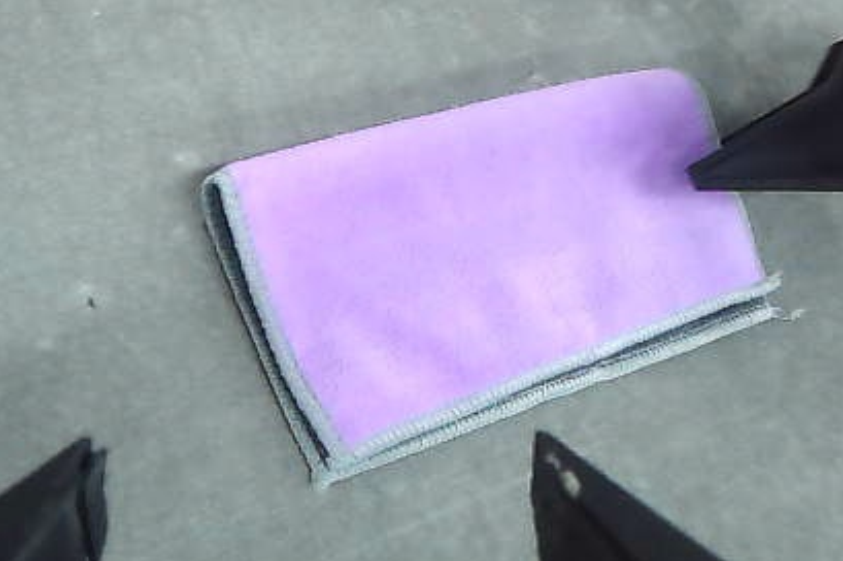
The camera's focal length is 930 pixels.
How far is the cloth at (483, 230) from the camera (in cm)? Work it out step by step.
Actual size ≈ 12.2 cm
Edge pixels: (440, 114), (546, 398)
Size in the image = √((546 - 440)² + (398 - 114)²) = 303 px
Depth = focal length × actual size / size in the image = 930 × 12.2 / 303 = 37.4 cm
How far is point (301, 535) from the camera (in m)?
0.318
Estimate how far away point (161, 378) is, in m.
0.325
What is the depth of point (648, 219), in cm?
41.1
